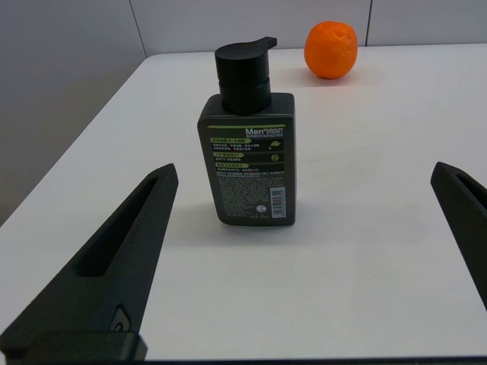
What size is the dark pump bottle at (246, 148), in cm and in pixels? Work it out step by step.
Real span ≈ 13.7 cm
Endpoints: (244, 42), (248, 225)
Apparent span = √((248 - 244)² + (225 - 42)²) = 183 px
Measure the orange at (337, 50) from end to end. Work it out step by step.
Real span ≈ 7.3 cm
Endpoints: (305, 46), (357, 53)
Apparent span = √((357 - 305)² + (53 - 46)²) = 52 px
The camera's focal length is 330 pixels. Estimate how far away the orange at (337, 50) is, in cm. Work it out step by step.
Depth = focal length · real span / apparent span = 330 · 7.3 / 52 = 46.3 cm
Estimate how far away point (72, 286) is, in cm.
6.9
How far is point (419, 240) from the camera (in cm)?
25.7
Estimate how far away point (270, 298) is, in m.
0.223
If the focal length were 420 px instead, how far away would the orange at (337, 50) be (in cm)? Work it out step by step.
Depth = focal length · real span / apparent span = 420 · 7.3 / 52 = 59.0 cm
